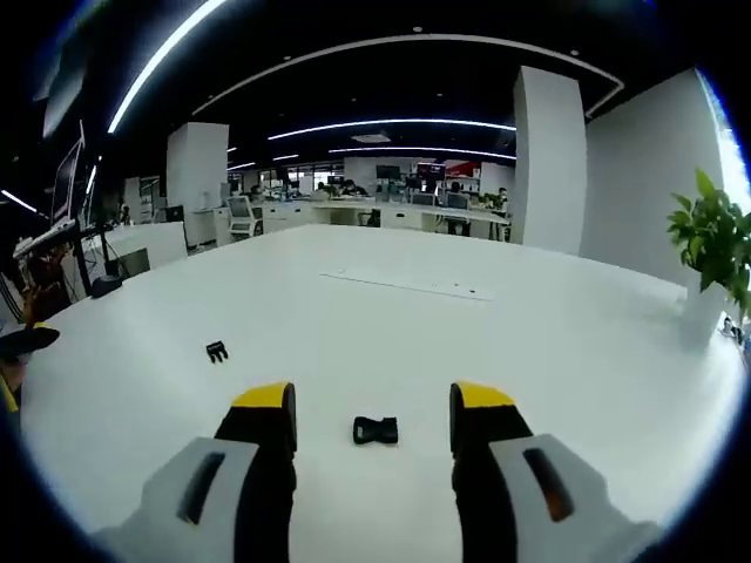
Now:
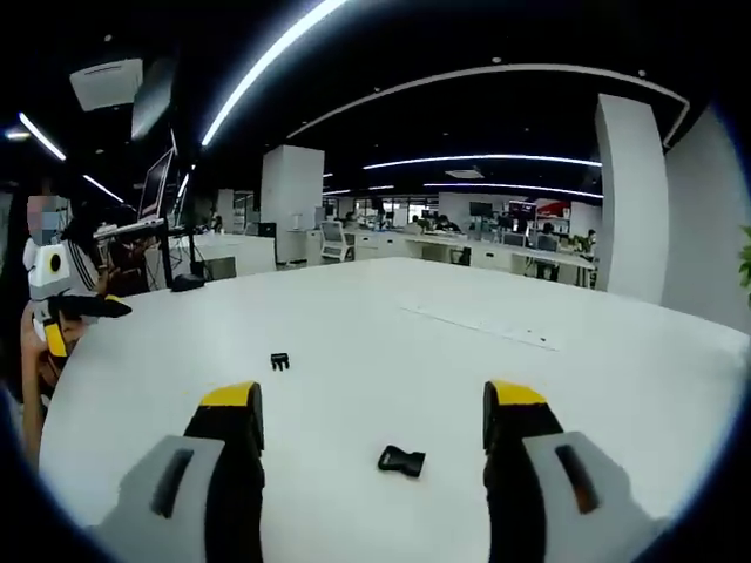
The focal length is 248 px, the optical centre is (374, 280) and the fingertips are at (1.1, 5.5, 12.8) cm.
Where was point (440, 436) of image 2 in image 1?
[404, 398]
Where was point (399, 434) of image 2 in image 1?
[361, 404]
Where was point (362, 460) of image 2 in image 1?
[335, 437]
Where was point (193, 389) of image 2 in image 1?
[141, 405]
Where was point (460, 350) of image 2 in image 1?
[394, 310]
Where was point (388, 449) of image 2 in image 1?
[358, 422]
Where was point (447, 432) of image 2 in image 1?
[410, 393]
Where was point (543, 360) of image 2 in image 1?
[478, 313]
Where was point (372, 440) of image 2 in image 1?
[338, 415]
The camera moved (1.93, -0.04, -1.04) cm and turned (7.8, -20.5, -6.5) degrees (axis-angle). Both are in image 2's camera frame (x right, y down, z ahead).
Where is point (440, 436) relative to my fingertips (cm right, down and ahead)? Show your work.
Match in image 1: (404, 398)
Lens distortion: too large to triangulate
Estimated depth ~ 17.2 cm
Right of the camera ~ 5.5 cm
Down from the camera ~ 13.2 cm
From the fingertips = (right, down, depth) - fingertips = (5.5, 13.2, 17.2) - (1.1, 5.5, 12.8) = (4.4, 7.7, 4.4) cm
Between the fingers? no
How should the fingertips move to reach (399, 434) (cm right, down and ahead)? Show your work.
Match in image 1: (361, 404)
Lens distortion: too large to triangulate
Estimated depth ~ 17.6 cm
Right of the camera ~ 2.1 cm
Down from the camera ~ 12.9 cm
From the fingertips = (right, down, depth) - fingertips = (2.1, 12.9, 17.6) - (1.1, 5.5, 12.8) = (1.0, 7.4, 4.8) cm
Between the fingers? no
